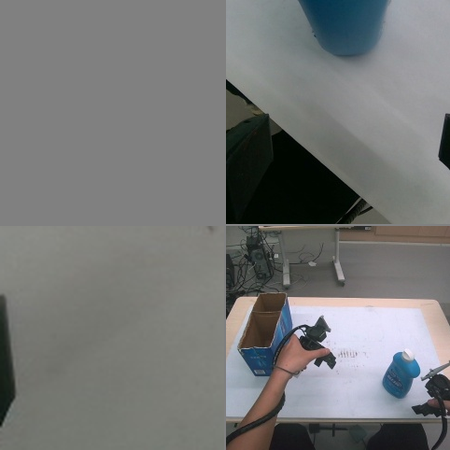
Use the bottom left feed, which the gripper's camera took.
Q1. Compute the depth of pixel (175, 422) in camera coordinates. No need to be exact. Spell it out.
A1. twenty centimetres

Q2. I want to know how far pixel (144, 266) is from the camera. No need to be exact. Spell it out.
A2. nineteen centimetres

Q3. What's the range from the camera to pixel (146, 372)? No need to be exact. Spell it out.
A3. twenty centimetres

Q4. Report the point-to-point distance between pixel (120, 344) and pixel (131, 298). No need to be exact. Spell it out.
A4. two centimetres

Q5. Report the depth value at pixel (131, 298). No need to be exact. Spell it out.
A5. nineteen centimetres

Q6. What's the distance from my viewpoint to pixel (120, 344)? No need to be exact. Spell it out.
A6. nineteen centimetres

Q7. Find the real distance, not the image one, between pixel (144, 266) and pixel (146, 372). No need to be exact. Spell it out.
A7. four centimetres

